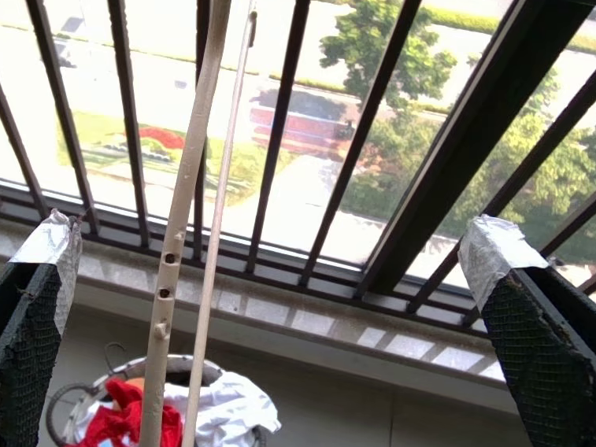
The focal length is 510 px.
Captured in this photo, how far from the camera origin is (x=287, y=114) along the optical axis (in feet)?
2.656

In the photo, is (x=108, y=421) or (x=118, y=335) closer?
(x=108, y=421)

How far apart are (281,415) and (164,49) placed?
0.955m

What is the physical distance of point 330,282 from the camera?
3.897 feet

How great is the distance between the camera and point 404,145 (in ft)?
2.802

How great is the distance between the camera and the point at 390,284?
1.159m

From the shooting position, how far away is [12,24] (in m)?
0.743

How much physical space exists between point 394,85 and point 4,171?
0.873 metres

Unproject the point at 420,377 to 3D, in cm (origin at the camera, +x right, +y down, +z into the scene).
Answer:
(29.5, 37.7, 127.8)

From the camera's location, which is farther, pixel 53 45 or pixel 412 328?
pixel 412 328

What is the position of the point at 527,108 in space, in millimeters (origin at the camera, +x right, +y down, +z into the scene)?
(307, -154, 742)

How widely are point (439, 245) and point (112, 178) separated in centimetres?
68.2

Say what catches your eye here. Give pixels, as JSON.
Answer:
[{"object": "cream hanger", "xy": [168, 277]}, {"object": "laundry basket", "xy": [72, 404]}]

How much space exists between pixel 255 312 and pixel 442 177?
530mm

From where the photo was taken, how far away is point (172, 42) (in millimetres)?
732

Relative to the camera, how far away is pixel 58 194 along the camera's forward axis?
3.727ft

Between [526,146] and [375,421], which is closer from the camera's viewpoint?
[526,146]

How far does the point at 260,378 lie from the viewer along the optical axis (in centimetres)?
135.1
